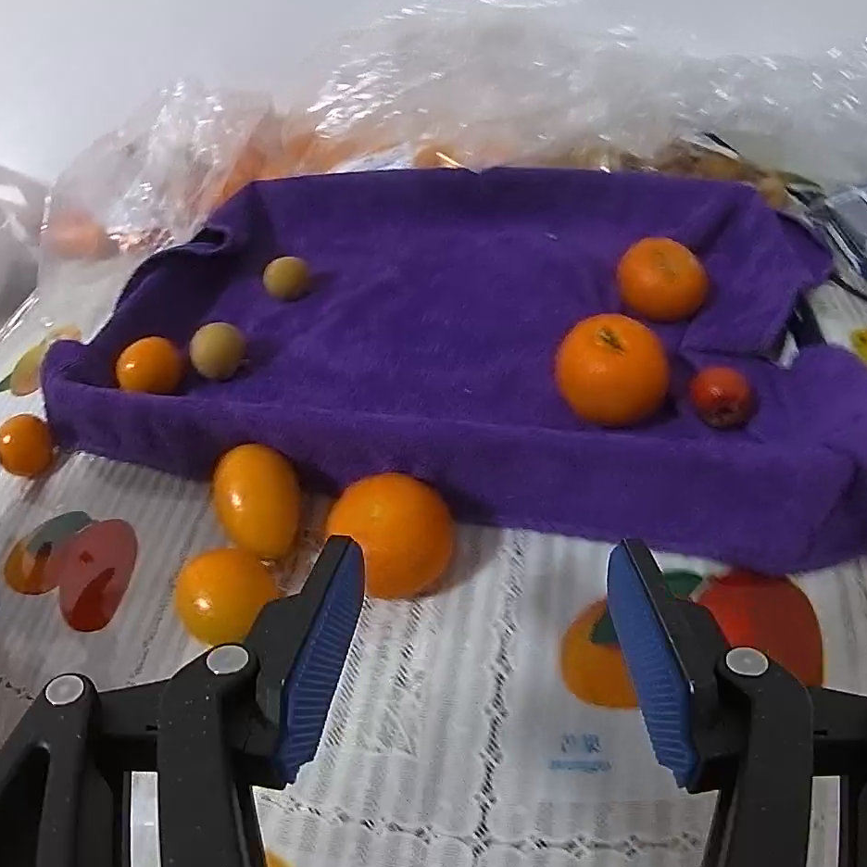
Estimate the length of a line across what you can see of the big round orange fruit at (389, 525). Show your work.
True span ≈ 4.1 cm
Edge pixels: (358, 481), (436, 590)
Span in pixels = √((436 - 358)² + (590 - 481)²) = 134 px
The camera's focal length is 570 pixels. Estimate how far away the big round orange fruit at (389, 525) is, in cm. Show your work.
Depth = focal length × true span / span in pixels = 570 × 4.1 / 134 = 17.4 cm
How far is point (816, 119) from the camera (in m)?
0.26
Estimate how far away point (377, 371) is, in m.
0.25
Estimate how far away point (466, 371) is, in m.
0.24
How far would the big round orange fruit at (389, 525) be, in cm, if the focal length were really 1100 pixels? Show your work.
Depth = focal length × true span / span in pixels = 1100 × 4.1 / 134 = 33.7 cm
